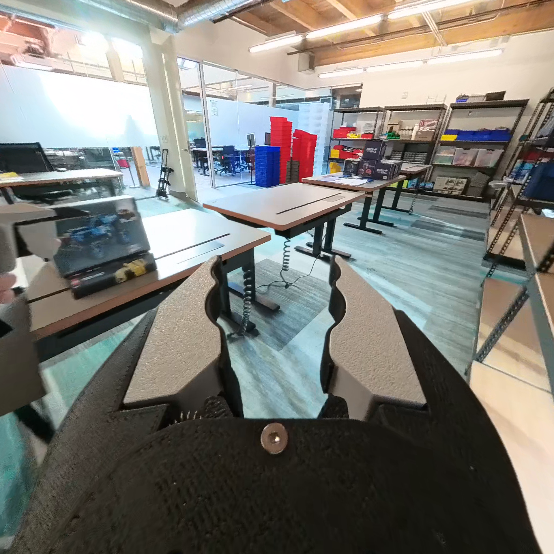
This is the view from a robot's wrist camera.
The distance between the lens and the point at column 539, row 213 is 3758 mm.
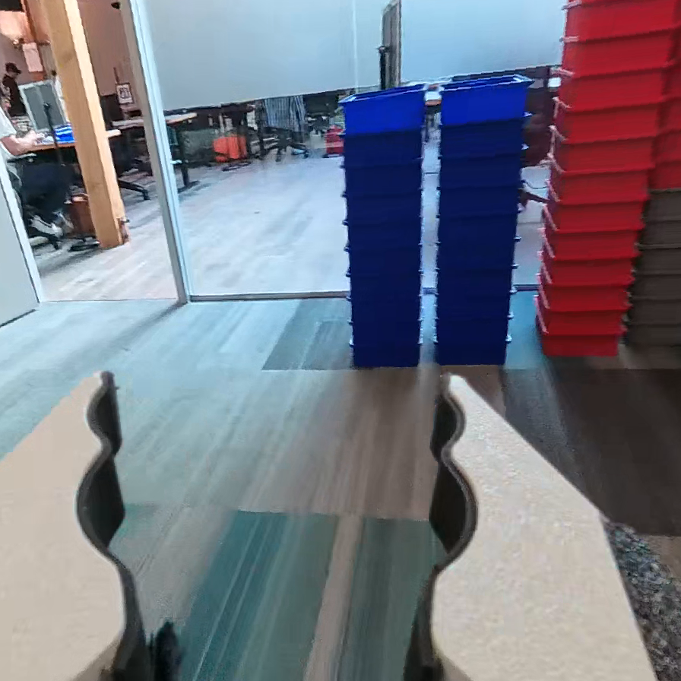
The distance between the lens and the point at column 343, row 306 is 3111 mm.
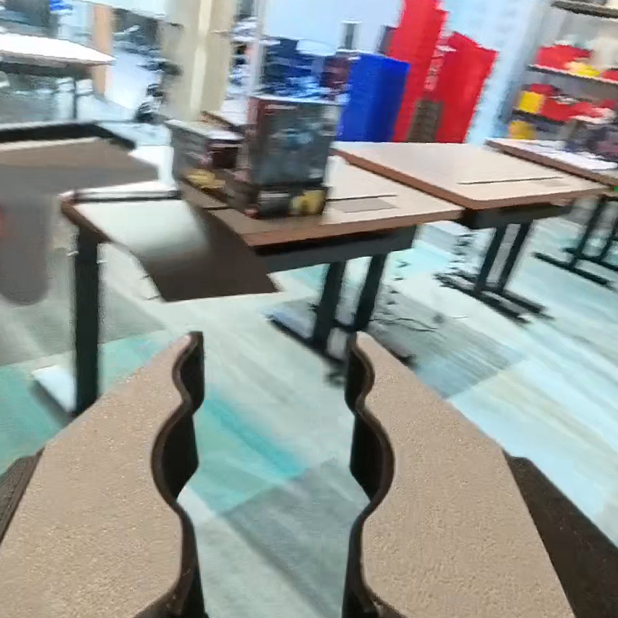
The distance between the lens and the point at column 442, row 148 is 3020 mm.
